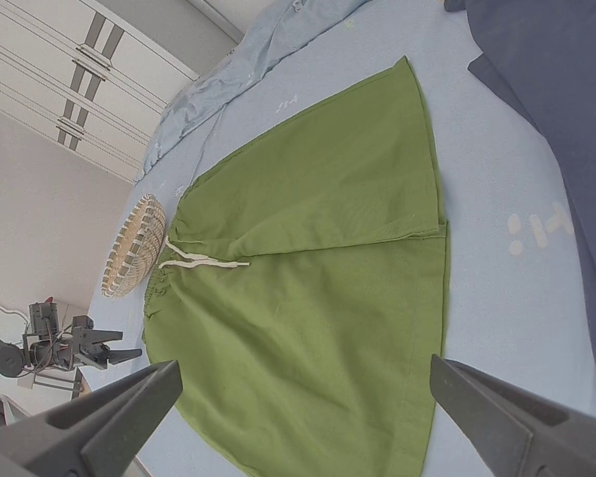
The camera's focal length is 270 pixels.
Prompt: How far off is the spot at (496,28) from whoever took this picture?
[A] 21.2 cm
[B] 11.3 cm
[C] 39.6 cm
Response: [A] 21.2 cm

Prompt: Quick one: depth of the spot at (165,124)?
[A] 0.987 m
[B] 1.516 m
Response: [A] 0.987 m

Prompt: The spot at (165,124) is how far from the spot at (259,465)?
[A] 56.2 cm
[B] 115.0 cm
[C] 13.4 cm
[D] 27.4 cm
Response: [B] 115.0 cm

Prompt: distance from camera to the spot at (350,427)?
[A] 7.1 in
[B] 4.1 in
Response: [A] 7.1 in

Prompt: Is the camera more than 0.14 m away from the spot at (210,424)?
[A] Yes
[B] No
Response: [A] Yes

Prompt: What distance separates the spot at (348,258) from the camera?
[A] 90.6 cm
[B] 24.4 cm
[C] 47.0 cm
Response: [B] 24.4 cm

